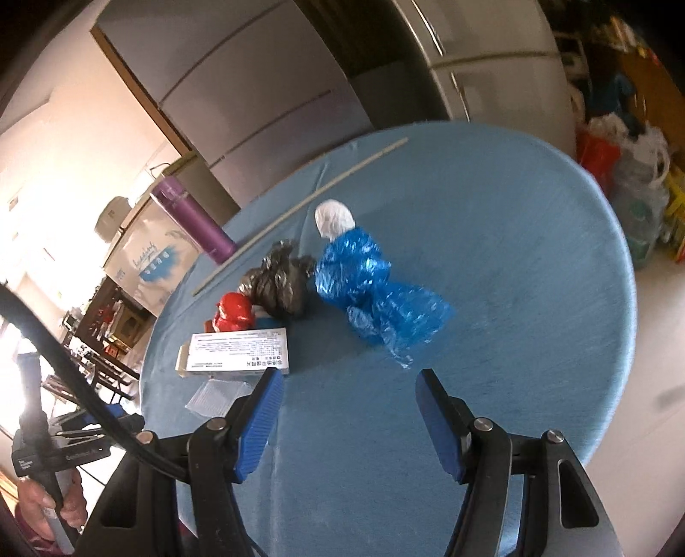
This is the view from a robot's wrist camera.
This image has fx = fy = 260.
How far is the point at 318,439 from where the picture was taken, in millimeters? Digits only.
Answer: 187
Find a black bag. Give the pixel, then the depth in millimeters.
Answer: 278,283, 259 mm
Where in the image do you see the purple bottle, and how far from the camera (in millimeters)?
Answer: 193,219, 437 mm
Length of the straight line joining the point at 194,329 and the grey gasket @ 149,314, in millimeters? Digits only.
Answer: not found
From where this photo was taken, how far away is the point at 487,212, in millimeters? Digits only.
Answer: 246
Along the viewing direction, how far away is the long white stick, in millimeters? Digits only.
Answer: 481
